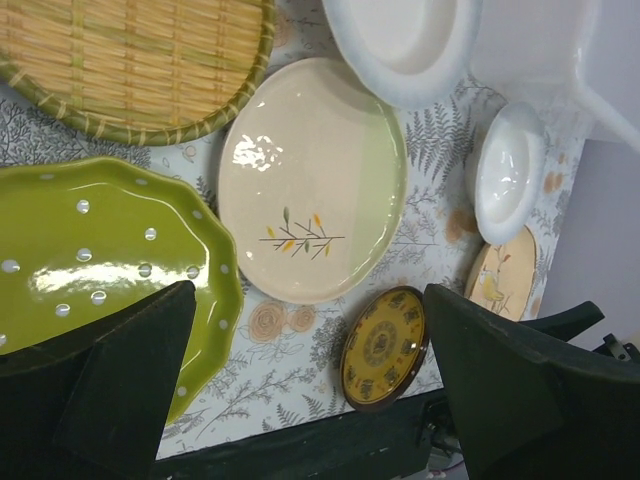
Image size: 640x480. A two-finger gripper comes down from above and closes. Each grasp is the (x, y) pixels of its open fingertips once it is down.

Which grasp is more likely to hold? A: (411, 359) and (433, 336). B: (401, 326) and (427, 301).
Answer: B

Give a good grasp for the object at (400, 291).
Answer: [[346, 414], [361, 383]]

